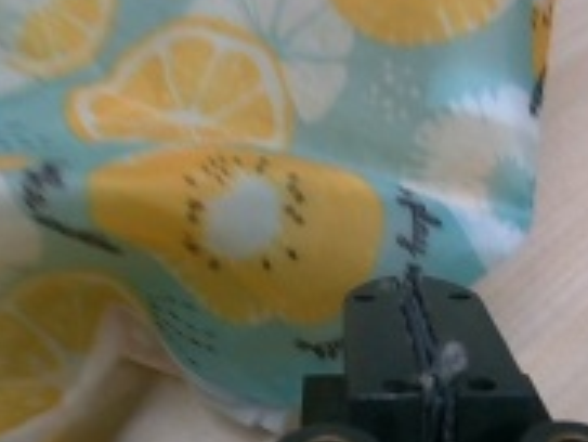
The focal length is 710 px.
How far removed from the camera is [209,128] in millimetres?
146

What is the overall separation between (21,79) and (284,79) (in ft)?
0.193

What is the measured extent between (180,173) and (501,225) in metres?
0.059

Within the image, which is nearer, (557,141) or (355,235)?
(355,235)

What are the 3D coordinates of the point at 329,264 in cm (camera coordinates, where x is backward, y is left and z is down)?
(-10.6, -0.6, 0.7)

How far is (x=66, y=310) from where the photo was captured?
12.4 cm

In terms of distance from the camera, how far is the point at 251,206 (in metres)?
0.111

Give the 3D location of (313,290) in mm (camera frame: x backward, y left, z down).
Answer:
(-111, -3, 11)

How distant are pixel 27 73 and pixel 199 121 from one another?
4.3cm

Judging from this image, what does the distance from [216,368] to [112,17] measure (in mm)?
81

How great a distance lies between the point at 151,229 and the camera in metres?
0.111

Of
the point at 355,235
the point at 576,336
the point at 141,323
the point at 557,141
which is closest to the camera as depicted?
the point at 355,235

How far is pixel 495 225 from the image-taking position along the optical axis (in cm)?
12.6

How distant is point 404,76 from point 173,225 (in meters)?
0.058

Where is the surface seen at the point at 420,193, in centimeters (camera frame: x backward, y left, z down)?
(-12.1, -2.2, -0.5)

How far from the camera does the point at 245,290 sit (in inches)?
4.61

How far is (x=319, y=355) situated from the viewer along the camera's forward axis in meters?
0.107

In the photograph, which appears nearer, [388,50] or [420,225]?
[420,225]

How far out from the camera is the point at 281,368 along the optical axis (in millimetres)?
112

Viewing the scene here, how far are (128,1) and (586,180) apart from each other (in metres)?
0.117

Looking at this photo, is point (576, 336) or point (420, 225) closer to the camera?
point (420, 225)

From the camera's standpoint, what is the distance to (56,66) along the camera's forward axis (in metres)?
0.161

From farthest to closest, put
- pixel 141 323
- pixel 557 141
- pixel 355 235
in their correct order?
1. pixel 557 141
2. pixel 141 323
3. pixel 355 235
